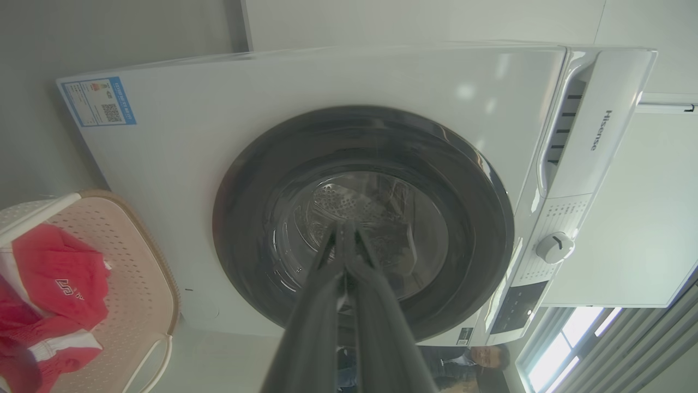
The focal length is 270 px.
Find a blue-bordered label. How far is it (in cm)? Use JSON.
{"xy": [95, 96], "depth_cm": 37.7}
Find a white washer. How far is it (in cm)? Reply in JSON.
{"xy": [173, 116], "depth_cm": 38.2}
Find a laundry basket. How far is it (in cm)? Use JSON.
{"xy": [90, 213], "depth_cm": 37.4}
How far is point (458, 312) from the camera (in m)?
0.464
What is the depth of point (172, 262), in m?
0.550
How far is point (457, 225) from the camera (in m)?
0.401
